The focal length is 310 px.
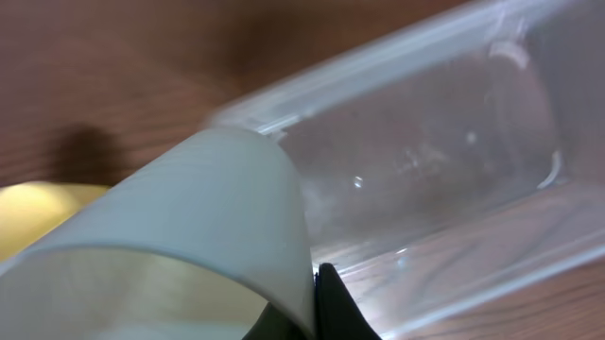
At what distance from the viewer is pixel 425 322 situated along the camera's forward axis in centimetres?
30.6

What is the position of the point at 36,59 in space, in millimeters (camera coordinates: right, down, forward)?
(-248, -102, 281)

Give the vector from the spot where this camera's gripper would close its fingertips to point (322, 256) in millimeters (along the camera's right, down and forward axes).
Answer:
(19, 50, 204)

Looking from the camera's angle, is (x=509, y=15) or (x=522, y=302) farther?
(x=522, y=302)

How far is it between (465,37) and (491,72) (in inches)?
1.62

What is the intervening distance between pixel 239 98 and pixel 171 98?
64 millimetres

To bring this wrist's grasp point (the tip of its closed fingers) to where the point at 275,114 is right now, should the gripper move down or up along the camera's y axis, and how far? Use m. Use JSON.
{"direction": "up", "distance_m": 0.086}

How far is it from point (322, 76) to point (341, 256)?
0.567 ft

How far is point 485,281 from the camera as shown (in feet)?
0.997

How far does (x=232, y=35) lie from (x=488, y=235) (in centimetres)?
31.2

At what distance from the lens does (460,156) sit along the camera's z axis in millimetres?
294

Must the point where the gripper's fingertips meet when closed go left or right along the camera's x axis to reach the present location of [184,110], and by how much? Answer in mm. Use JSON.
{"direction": "left", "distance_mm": 112}

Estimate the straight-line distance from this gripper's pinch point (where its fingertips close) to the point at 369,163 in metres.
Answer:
0.211

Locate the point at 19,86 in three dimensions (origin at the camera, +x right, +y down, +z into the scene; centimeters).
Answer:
(-26.5, -7.8, 28.3)

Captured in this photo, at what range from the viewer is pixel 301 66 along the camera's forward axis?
0.936 feet

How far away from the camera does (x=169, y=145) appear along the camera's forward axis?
0.947ft

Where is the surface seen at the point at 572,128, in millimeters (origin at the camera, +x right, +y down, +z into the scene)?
(259, -40, 294)

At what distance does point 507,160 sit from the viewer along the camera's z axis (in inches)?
11.62

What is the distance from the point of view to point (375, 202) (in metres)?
0.296

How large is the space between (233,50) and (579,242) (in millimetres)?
386

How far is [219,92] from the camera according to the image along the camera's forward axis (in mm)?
286

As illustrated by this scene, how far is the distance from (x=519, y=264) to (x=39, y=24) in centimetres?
51.2

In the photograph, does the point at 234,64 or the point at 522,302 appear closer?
the point at 234,64

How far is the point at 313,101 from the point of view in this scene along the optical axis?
28.8 centimetres
